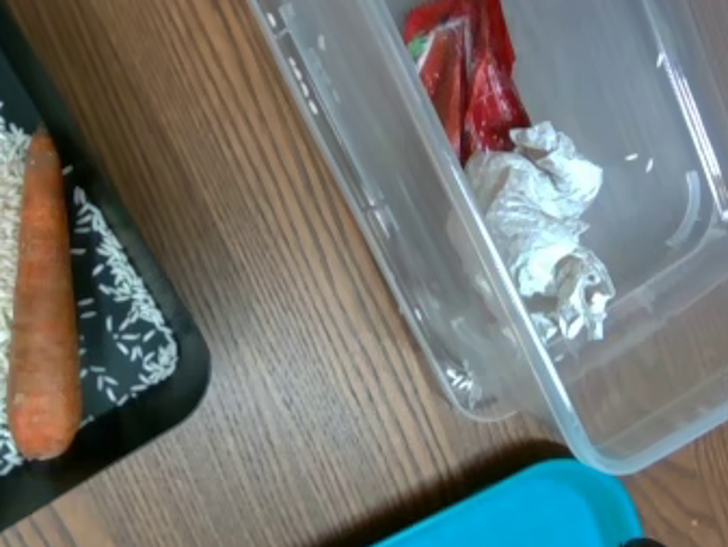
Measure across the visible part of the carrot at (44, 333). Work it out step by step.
Actual size ≈ 12.5 cm
Opposite edges: (44, 132), (44, 457)
Apparent size = 457 - 132 = 325 px
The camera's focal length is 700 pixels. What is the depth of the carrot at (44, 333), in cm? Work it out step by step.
Distance from the camera = focal length * actual size / apparent size = 700 * 12.5 / 325 = 26.9 cm
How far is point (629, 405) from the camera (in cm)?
26.9
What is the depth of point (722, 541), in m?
0.39
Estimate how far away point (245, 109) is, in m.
0.30
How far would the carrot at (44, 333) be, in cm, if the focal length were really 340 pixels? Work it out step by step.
Distance from the camera = focal length * actual size / apparent size = 340 * 12.5 / 325 = 13.1 cm
